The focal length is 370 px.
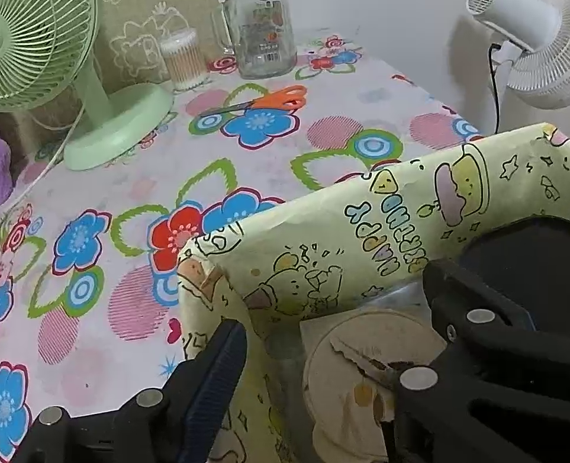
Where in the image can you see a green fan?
[15, 15]

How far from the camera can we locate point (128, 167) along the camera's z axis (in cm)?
38.0

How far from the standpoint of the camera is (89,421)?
0.076 meters

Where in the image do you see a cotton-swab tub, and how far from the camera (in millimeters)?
(183,57), 443 millimeters

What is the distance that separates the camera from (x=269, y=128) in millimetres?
362

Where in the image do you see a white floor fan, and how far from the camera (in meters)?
(553, 39), 0.435 meters

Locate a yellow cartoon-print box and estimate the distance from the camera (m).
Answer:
[399, 211], 0.159 m

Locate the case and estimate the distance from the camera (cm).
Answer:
(541, 276), 11.5 cm

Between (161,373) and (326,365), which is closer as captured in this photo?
(326,365)

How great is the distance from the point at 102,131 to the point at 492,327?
0.465m

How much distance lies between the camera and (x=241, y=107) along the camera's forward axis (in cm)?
40.4

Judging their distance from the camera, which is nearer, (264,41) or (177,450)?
(177,450)

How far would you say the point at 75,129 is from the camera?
43.7cm

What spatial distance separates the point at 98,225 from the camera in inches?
12.91

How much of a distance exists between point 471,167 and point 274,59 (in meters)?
0.340

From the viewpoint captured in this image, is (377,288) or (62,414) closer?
(62,414)

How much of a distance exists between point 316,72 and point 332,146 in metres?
0.161

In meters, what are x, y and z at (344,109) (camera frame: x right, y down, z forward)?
(0.058, -0.126, 0.358)

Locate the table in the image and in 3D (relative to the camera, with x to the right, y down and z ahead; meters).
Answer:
(133,246), at (-0.132, 0.013, 0.297)

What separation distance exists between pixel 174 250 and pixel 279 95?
0.741 ft

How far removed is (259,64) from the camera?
423mm

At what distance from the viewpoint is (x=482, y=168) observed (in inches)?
6.03

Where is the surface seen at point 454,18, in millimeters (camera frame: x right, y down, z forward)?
(326, -439, 589)
